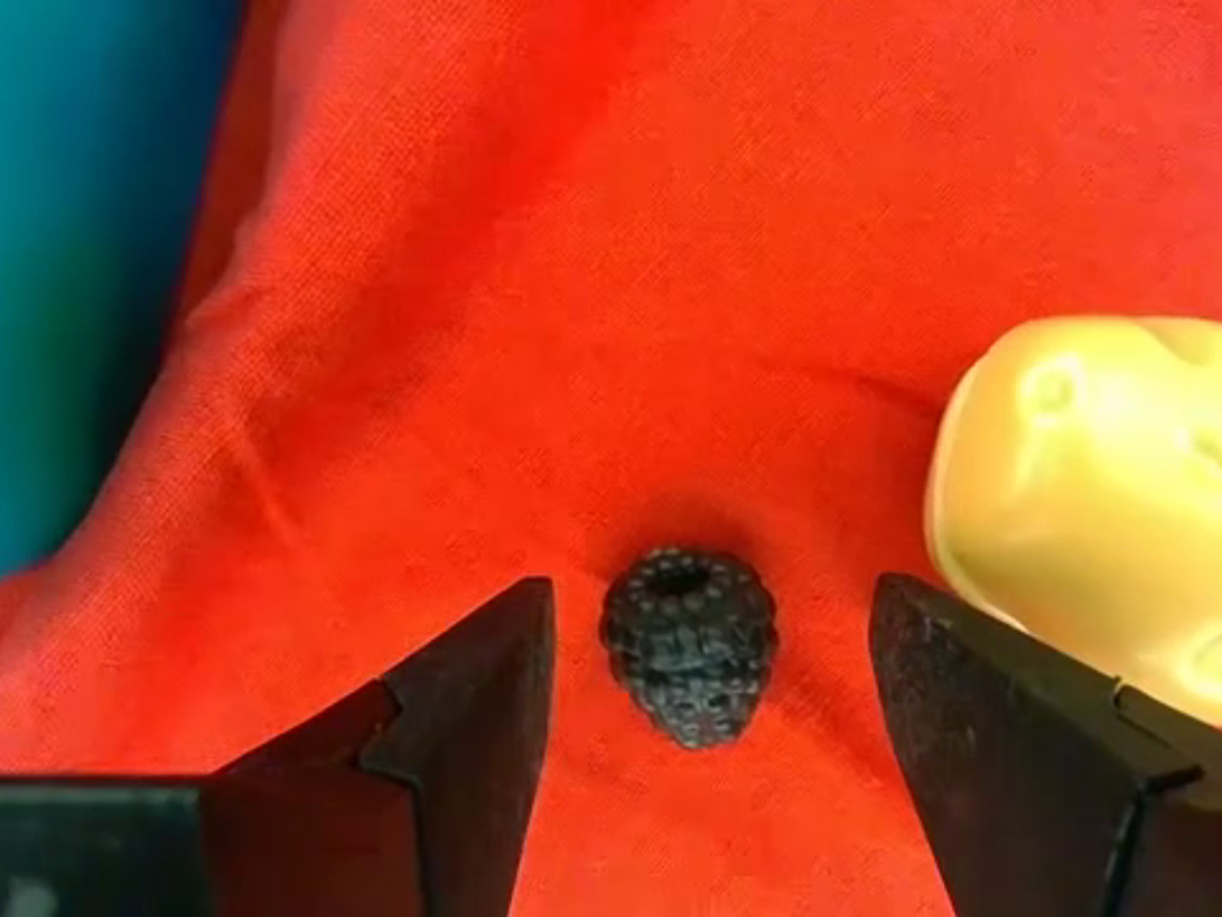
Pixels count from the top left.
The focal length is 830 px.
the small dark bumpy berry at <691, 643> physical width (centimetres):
2.3
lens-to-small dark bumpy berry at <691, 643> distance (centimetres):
11.2
